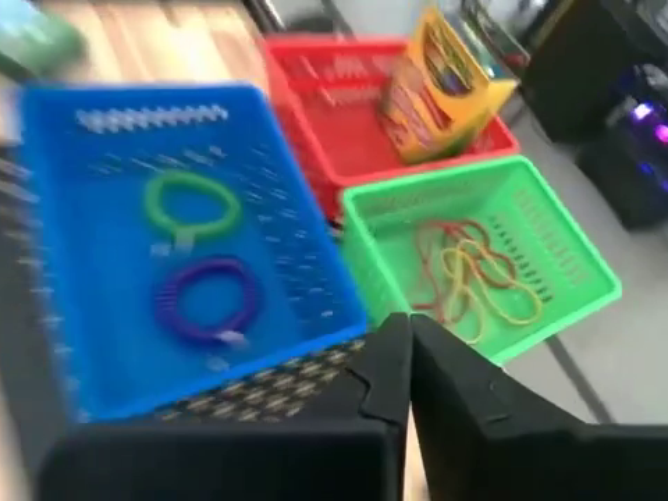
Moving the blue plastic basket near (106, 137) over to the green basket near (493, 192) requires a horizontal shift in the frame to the right.
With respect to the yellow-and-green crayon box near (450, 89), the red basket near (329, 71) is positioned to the left in the frame.
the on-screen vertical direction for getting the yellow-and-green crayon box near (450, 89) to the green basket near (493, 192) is down
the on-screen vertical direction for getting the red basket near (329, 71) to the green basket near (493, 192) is down
